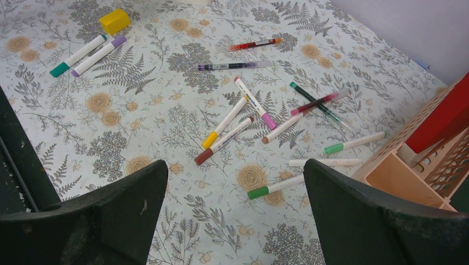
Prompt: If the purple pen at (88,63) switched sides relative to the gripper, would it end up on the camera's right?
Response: yes

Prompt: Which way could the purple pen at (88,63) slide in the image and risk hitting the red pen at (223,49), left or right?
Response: right

